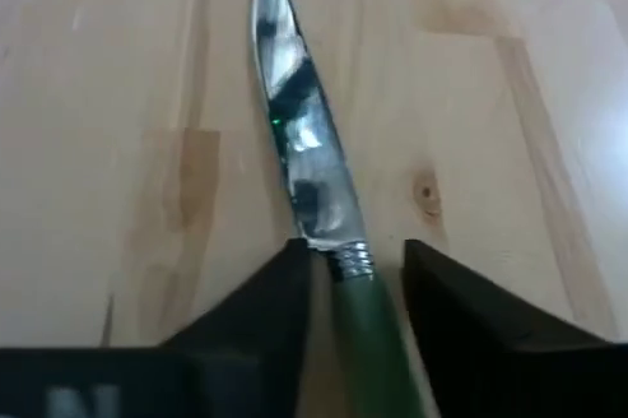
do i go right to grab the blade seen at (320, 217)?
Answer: No.
